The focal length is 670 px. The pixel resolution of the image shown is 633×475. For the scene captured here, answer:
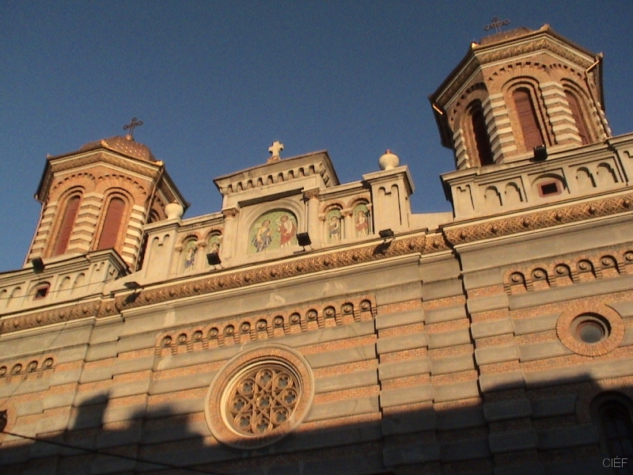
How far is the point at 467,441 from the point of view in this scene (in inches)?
429

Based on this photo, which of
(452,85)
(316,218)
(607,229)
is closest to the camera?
(607,229)

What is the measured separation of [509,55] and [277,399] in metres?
11.4

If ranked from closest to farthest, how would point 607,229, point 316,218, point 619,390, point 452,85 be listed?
point 619,390
point 607,229
point 316,218
point 452,85

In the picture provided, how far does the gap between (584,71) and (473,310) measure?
9.63m

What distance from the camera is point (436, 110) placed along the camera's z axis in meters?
19.7

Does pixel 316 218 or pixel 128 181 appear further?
pixel 128 181

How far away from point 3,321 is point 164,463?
6.35m

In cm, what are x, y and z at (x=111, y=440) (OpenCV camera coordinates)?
(-407, 402, 1317)

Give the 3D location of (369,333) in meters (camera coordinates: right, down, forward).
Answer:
(1.02, 1.86, 12.85)

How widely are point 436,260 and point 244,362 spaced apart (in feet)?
14.4

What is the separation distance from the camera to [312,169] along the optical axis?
1648cm

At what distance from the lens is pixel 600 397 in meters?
10.7

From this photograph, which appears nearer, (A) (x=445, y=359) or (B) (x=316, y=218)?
(A) (x=445, y=359)

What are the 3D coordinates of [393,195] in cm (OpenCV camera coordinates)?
(175, -94, 1506)

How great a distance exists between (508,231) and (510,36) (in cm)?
805

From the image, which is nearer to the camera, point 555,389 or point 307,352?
point 555,389

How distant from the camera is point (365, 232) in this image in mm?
14867

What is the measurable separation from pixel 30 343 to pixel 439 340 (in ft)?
31.6

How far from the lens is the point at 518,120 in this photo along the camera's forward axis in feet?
55.5

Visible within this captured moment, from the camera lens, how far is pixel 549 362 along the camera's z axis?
11.3 meters

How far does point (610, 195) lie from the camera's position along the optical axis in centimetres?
1288

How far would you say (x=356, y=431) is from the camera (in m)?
11.7
